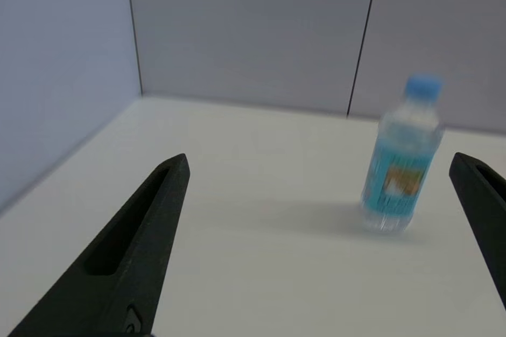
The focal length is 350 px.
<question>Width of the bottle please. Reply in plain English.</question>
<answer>Somewhere near 5.8 centimeters.</answer>
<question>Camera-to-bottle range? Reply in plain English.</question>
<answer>That's 33.8 centimeters.</answer>
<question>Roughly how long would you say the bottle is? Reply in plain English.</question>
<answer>17.8 centimeters, roughly.</answer>
